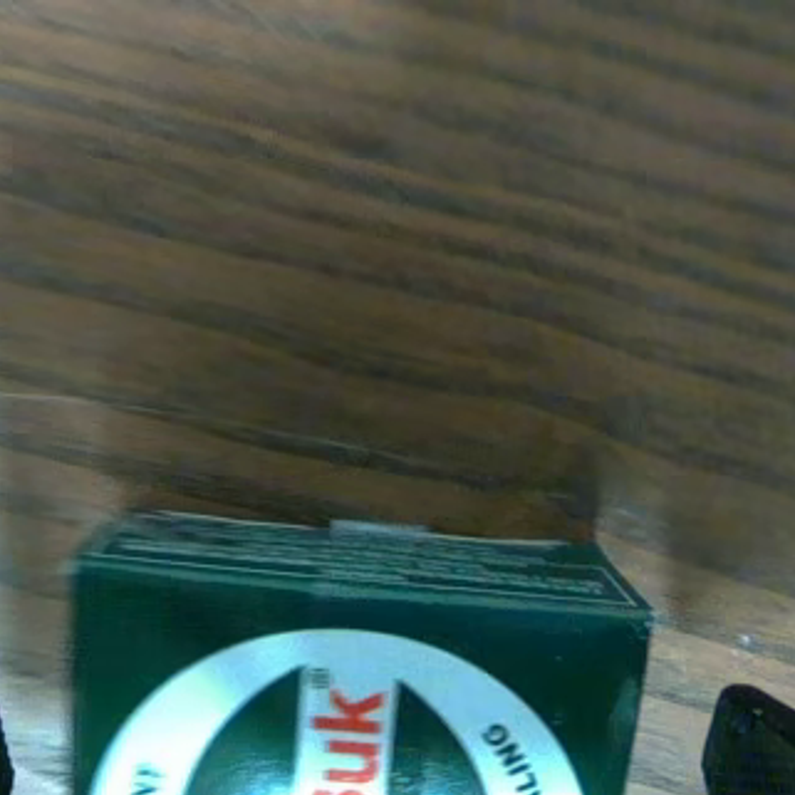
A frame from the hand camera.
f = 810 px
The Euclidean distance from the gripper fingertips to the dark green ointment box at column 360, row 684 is 0.6 inches.
